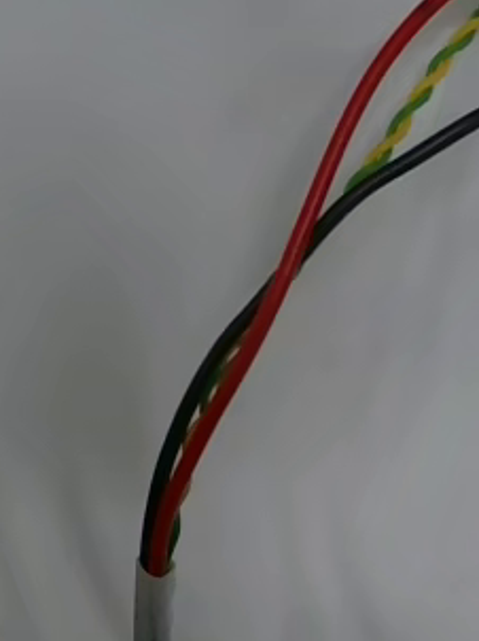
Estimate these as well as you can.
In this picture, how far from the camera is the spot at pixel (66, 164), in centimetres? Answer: About 10.9 centimetres.
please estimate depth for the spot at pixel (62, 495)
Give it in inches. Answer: About 5.0 inches.
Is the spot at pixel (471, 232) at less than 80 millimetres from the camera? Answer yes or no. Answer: No.
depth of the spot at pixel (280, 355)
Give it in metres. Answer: About 0.119 metres.
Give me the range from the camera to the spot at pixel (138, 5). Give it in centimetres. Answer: About 10.2 centimetres.
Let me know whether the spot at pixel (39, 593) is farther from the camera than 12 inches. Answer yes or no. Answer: No.
